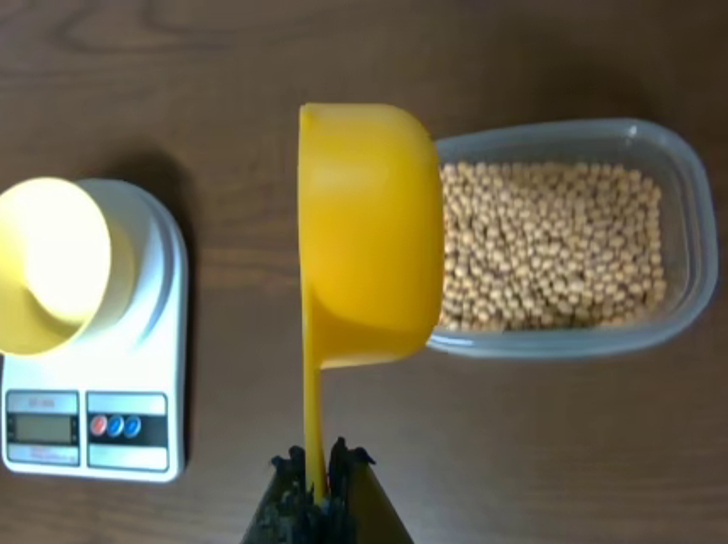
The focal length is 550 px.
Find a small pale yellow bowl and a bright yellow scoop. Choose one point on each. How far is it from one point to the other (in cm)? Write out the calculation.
Small pale yellow bowl: pixel (50, 260), depth ≈ 40.4 cm
Bright yellow scoop: pixel (370, 227), depth ≈ 9.5 cm
Gap in the image plane ≈ 20.1 cm
Depth gap = 40.4 − 9.5 = 30.9 cm
Distance = √(gap in the image plane² + depth gap²) = √(20.1² + 30.9²) = 36.9 cm
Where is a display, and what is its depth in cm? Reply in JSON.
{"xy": [38, 429], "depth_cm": 41.2}
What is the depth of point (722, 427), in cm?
30.6
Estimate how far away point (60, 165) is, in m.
0.467
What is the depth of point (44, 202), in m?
0.373
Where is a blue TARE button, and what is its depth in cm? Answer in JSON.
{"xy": [133, 424], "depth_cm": 38.9}
